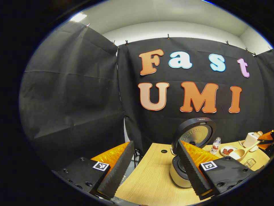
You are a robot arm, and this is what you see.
Estimate the camera's range to the point at (112, 116). Use inches. Use a full sentence.
From the viewpoint of this photo, the point at (112, 116) is 36.1 inches away.

What distance is the open rice cooker at (180, 172) from the camera at? Use inches. Use a full sentence.
The z-distance from the camera to the open rice cooker at (180, 172) is 10.8 inches.

Along the viewing direction, how far away is the point at (139, 69)? Use inches. Use a full sentence.
The picture puts the point at (139, 69) at a depth of 38.0 inches.

What is the range offset of the point at (131, 101) behind the point at (206, 72)? Use inches. Use a full sentence.
The camera's distance to the point at (131, 101) is greater than its distance to the point at (206, 72) by 17.3 inches.

I'm trying to figure out if the point at (149, 47) or the point at (89, 141) is closer to the camera. Which? Use a full sentence.
In the depth comparison of the point at (149, 47) and the point at (89, 141), the closer one is the point at (89, 141).

I'm checking: the point at (84, 128) further than 39 inches from the camera? (Y/N)
N

